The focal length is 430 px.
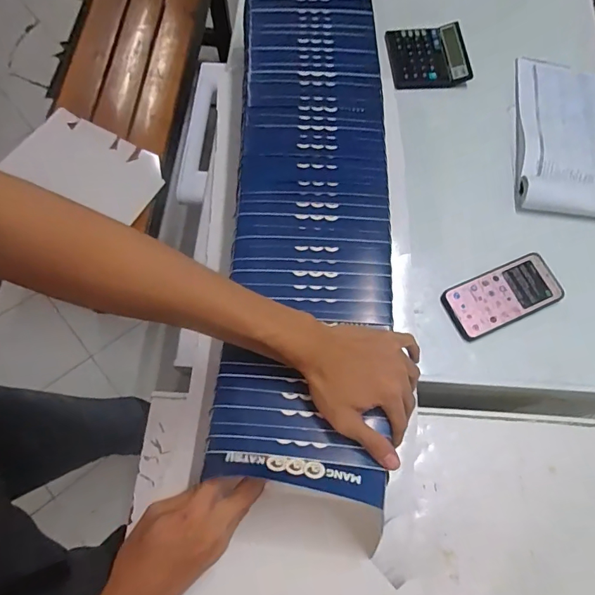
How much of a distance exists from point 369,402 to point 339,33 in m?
0.52

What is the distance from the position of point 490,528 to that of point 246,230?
453 millimetres

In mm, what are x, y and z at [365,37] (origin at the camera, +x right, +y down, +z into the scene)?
(98, -356, 624)

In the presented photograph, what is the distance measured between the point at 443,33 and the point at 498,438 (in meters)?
0.69

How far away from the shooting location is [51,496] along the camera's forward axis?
4.094 feet

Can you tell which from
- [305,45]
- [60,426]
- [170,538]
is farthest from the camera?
[60,426]

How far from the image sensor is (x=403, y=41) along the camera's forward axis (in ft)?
2.57

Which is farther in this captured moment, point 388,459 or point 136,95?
point 136,95

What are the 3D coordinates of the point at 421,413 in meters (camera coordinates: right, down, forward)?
(0.157, 0.147, 0.524)

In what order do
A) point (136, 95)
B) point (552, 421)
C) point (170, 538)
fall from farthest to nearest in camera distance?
point (136, 95) > point (552, 421) > point (170, 538)

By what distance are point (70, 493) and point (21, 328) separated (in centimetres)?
53.6

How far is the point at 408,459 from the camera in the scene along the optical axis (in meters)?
0.50

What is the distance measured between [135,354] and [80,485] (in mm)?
418

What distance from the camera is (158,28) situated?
53.13 inches

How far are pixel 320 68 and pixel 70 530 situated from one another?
1.30m

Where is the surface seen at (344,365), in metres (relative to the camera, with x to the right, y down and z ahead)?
(0.045, 0.065, 0.402)

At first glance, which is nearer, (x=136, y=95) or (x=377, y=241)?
(x=377, y=241)

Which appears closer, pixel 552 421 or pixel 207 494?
pixel 207 494

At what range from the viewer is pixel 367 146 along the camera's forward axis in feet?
1.79

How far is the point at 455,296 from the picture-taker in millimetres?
584

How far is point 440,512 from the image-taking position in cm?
48.2

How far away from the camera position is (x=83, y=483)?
127.0cm

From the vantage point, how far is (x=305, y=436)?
1.304 ft
